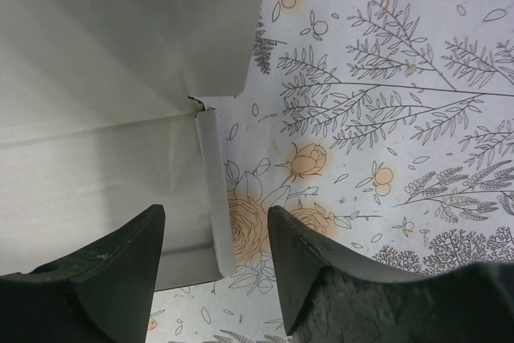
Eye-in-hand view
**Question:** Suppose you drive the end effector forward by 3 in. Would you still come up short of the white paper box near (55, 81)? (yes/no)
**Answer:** no

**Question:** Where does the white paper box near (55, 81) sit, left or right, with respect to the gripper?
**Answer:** left

